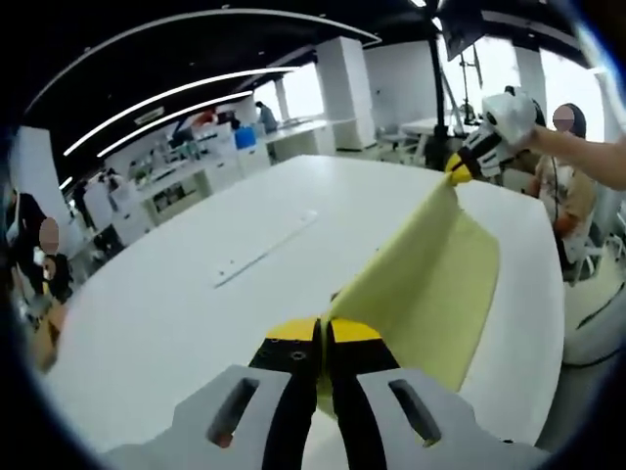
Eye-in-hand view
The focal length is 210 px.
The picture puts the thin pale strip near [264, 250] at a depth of 0.42 metres.
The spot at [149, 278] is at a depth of 0.40 metres.
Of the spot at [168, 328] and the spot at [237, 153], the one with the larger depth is the spot at [237, 153].
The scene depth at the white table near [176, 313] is 0.30 metres.
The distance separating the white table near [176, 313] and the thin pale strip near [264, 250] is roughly 0.23 metres.
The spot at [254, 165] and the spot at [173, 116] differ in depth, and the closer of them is the spot at [254, 165].
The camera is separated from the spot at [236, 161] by 2.07 metres.
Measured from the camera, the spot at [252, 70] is 3.98 metres away.
